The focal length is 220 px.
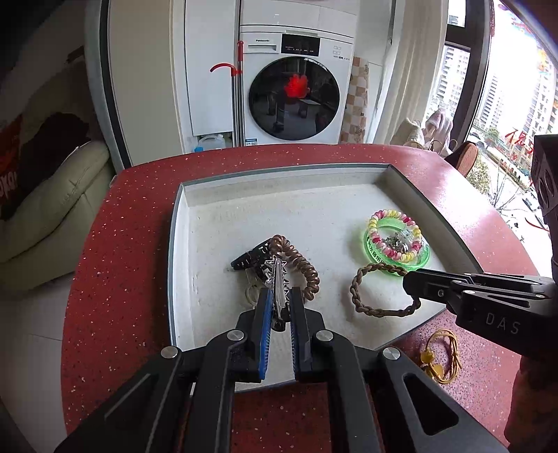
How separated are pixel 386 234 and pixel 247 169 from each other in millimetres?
216

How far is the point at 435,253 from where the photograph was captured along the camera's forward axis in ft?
0.692

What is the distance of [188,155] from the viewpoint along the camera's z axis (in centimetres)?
33.9

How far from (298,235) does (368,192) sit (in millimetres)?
138

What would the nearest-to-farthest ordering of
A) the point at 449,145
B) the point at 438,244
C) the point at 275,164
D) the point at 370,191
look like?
1. the point at 438,244
2. the point at 370,191
3. the point at 275,164
4. the point at 449,145

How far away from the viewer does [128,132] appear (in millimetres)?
635

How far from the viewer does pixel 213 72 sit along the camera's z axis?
2.571ft

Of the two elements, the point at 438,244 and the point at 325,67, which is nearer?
the point at 438,244

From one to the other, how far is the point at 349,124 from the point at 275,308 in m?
1.375

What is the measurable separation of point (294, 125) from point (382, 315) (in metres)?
1.155

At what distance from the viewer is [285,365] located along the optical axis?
0.136m

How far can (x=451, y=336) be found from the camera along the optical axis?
5.37 inches

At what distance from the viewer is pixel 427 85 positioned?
0.672 metres

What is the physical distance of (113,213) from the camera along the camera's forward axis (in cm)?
23.8

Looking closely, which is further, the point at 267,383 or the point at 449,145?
the point at 449,145

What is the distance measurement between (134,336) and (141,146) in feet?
2.836

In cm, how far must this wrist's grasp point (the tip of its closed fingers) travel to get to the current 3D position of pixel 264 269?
4.6

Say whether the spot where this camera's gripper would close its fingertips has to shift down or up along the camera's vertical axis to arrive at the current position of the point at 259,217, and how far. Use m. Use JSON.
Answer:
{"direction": "up", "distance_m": 0.057}

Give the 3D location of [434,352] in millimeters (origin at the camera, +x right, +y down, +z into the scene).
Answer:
(138, 103, 138)

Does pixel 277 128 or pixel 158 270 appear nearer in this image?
pixel 158 270

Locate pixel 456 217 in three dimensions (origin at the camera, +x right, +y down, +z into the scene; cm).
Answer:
(29.1, -3.4, 26.9)

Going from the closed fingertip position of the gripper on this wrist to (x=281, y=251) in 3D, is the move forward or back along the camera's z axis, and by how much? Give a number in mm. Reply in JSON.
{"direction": "forward", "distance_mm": 55}

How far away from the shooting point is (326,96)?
38.23 inches

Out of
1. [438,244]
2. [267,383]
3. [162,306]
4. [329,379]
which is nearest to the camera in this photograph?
[329,379]

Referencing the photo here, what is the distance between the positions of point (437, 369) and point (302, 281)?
14.9 centimetres

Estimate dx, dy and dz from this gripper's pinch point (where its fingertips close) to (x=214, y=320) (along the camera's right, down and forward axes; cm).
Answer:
(-5.2, 3.0, 2.5)

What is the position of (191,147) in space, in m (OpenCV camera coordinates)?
(-0.477, -0.485, 1.001)
